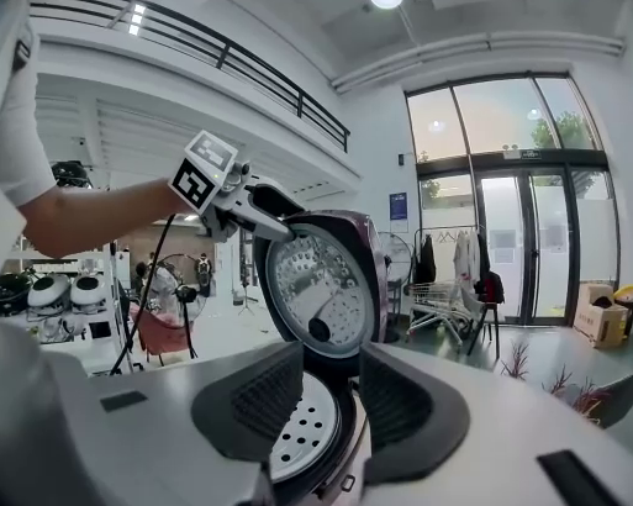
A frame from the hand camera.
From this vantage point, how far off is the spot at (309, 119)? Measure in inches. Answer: 103.3 in
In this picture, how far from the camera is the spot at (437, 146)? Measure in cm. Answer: 259.8 cm
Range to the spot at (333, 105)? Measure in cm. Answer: 329.2 cm
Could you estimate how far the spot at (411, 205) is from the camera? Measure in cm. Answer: 273.8 cm
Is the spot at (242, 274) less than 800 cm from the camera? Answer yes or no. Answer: Yes
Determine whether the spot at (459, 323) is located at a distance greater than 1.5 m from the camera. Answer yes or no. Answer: Yes
